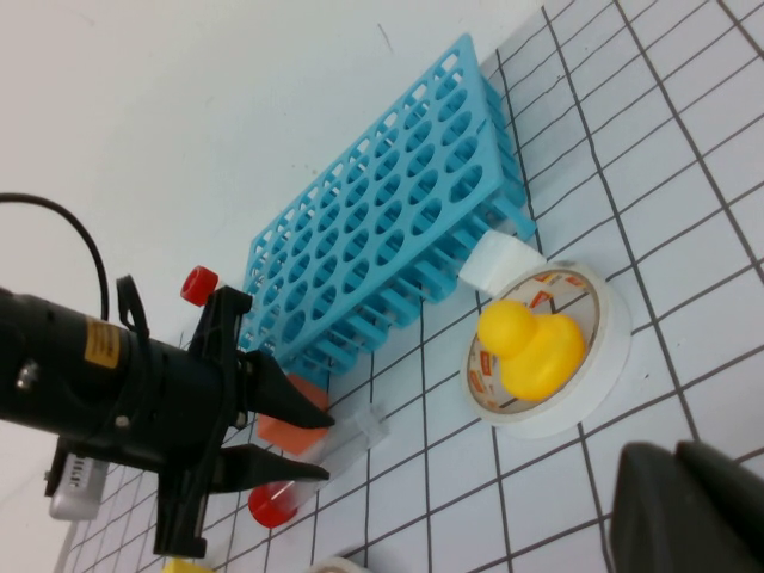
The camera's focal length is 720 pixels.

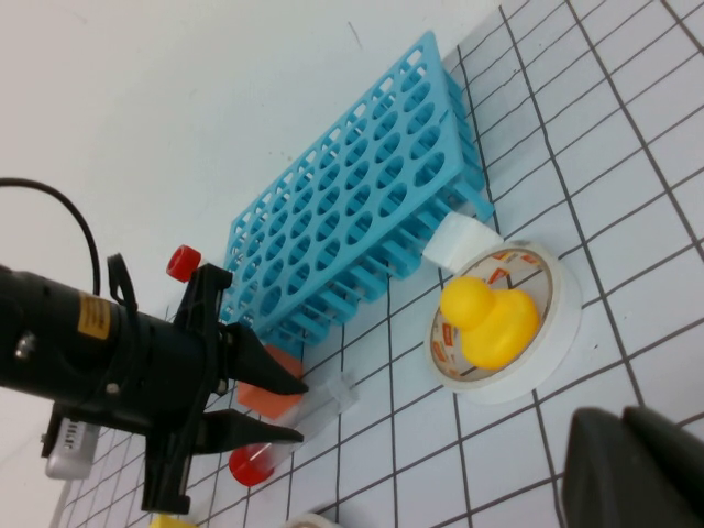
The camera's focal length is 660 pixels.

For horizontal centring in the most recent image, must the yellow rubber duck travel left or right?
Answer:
left
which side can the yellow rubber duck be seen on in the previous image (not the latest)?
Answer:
right
